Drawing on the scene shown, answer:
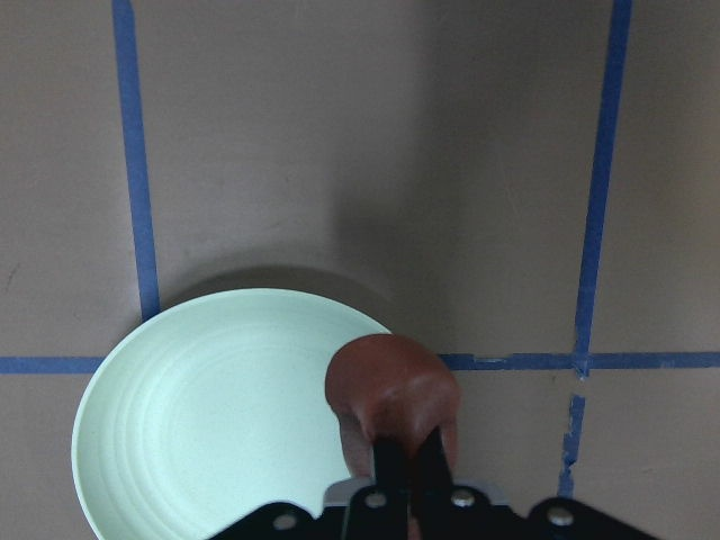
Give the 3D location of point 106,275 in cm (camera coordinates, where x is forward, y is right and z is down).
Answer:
(27.3, -13.4, 0.2)

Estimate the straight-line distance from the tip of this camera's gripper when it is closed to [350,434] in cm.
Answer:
2.1

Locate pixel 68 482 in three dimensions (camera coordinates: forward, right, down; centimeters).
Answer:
(30.0, -17.0, 12.1)

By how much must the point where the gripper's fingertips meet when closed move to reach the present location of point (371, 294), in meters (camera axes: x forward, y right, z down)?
(0.123, -0.008, -0.045)

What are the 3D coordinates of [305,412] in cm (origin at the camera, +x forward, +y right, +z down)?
(29.3, -3.2, 7.9)

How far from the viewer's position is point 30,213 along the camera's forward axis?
26.3 cm

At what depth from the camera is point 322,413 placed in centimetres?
29.4

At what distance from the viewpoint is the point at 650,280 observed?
11.45 inches

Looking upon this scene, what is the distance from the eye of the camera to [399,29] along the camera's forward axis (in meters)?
0.252

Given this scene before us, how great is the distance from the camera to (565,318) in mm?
294

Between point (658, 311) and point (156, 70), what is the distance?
296 mm

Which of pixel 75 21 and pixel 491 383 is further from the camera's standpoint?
pixel 491 383

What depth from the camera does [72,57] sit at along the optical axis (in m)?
0.247

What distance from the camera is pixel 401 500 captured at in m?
0.115

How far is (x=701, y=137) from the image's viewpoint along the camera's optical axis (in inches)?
10.76

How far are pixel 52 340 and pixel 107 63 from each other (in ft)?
0.481

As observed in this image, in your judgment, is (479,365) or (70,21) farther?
(479,365)

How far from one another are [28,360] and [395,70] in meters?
0.247

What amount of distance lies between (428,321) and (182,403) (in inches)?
5.62

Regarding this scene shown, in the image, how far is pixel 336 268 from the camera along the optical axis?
279 mm

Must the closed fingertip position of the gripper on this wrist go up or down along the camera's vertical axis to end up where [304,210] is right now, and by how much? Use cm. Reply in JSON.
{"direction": "up", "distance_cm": 8.9}

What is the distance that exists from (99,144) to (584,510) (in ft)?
0.842

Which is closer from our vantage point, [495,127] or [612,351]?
[495,127]

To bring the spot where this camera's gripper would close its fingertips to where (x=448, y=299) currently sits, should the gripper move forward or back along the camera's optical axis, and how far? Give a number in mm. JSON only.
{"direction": "forward", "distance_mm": 127}

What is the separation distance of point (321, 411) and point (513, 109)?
0.191 m
